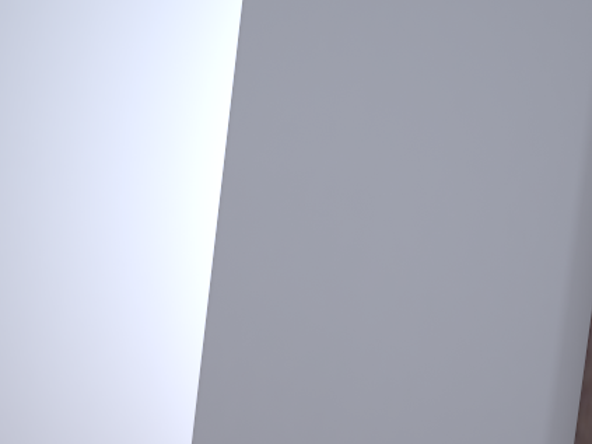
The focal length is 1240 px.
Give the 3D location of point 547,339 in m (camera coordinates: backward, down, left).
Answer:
(-1.22, 0.12, -0.25)

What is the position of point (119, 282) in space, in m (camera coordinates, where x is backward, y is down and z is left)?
(-3.83, 0.19, 0.54)

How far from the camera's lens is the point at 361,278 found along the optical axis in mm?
1462

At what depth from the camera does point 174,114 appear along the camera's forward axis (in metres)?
3.89

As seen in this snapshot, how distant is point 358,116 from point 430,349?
31 cm

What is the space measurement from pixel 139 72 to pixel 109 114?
6.4 inches

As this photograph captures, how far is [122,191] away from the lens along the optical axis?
3.81 meters

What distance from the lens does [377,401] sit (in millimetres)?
1419

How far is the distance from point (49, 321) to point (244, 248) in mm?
2152

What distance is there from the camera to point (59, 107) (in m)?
3.67

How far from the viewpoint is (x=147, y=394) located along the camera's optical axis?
3914 millimetres

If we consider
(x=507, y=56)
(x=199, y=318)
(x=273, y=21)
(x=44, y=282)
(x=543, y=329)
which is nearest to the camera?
(x=543, y=329)

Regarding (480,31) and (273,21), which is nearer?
(480,31)

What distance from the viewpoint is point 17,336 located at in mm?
3648

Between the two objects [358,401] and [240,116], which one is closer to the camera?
[358,401]

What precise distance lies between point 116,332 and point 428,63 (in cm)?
259

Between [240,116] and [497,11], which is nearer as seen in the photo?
[497,11]

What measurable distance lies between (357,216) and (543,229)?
0.30 metres

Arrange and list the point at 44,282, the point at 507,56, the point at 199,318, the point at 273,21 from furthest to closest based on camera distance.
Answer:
the point at 199,318 → the point at 44,282 → the point at 273,21 → the point at 507,56

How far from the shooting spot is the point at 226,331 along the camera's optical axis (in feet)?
5.54

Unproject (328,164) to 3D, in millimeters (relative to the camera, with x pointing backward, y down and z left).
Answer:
(-1535, -70, -40)

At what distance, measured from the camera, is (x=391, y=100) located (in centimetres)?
145

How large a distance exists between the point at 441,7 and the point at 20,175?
242 cm
